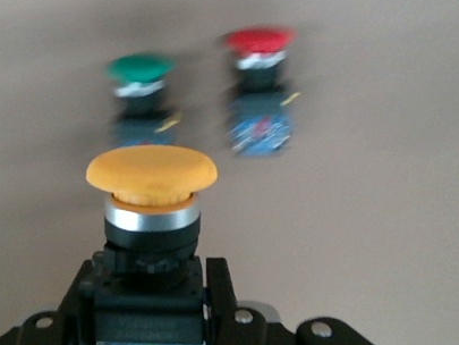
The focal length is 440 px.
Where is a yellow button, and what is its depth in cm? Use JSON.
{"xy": [141, 175], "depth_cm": 12.9}
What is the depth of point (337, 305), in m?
0.360
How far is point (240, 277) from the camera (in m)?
0.358
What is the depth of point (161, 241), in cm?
13.0
